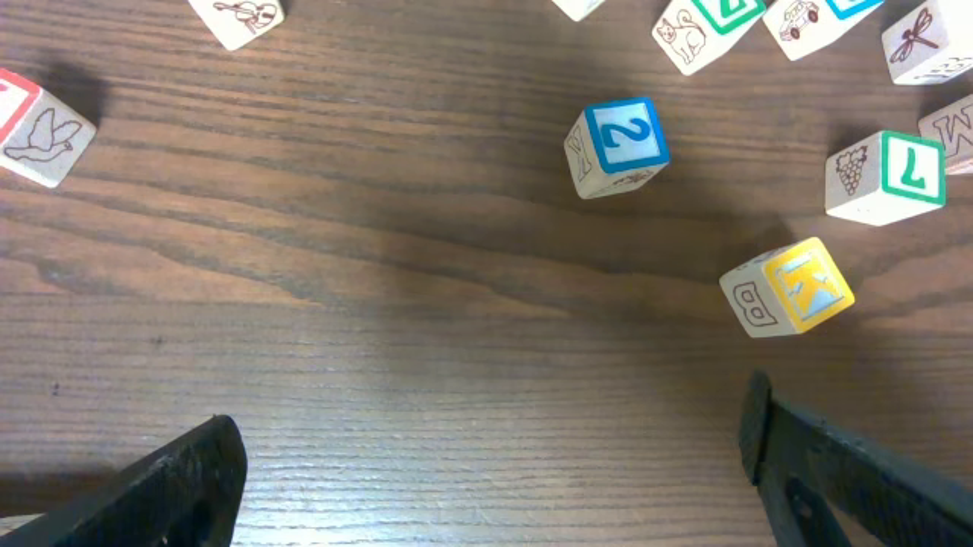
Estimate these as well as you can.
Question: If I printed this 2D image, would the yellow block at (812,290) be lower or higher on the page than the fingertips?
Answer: higher

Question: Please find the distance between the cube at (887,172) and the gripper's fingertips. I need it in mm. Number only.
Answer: 219

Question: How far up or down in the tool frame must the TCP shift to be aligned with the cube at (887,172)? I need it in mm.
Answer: up by 23

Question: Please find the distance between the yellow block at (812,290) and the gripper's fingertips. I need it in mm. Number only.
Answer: 163

